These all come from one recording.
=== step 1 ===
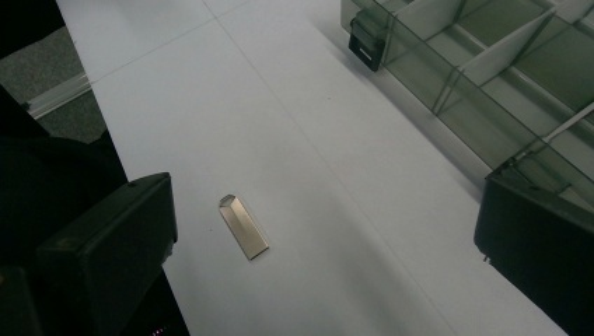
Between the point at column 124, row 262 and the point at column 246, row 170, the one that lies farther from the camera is the point at column 246, row 170.
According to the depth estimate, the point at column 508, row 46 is 16 cm from the camera.
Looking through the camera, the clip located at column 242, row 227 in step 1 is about 17 cm away.
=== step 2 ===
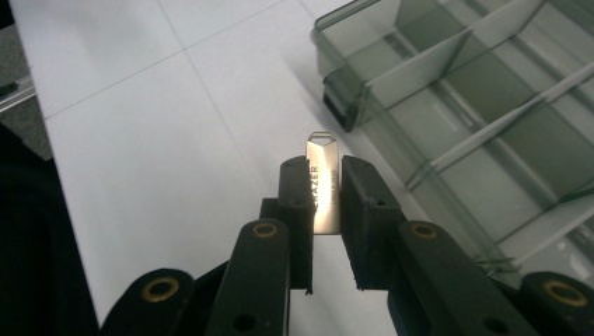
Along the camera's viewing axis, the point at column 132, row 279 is 17 cm out.
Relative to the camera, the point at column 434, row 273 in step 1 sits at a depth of 15 cm.
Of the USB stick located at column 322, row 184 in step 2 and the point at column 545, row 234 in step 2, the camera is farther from the point at column 545, row 234 in step 2.
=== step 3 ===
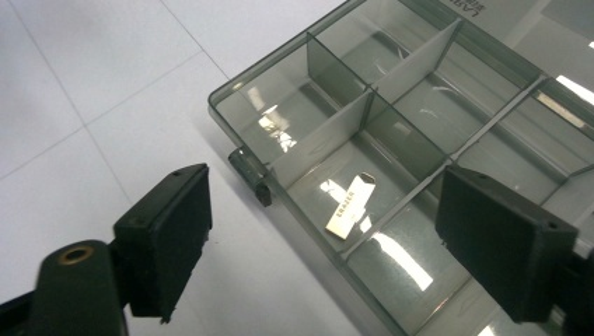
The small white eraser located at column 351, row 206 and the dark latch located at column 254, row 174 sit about 6 cm from each other.
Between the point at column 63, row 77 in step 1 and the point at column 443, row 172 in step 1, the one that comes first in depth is the point at column 443, row 172 in step 1.
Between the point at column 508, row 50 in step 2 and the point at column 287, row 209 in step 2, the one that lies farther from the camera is the point at column 508, row 50 in step 2.
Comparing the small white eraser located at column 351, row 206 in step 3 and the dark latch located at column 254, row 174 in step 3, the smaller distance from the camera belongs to the dark latch.
